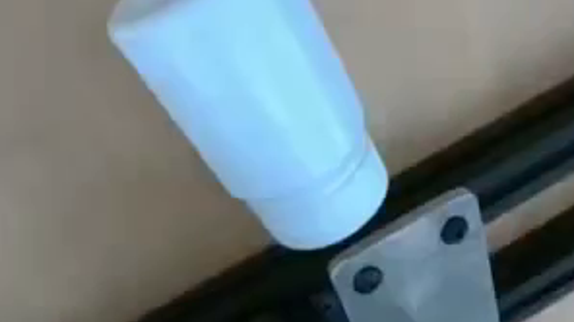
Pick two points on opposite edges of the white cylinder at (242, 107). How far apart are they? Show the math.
Real size ~ 3.8 cm
Edges: (195, 143), (328, 43)
Size in the image = sqrt((328 - 195)**2 + (143 - 43)**2) = 166 px
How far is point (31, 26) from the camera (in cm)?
14.2
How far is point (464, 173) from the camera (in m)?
0.191
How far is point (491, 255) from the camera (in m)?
0.228
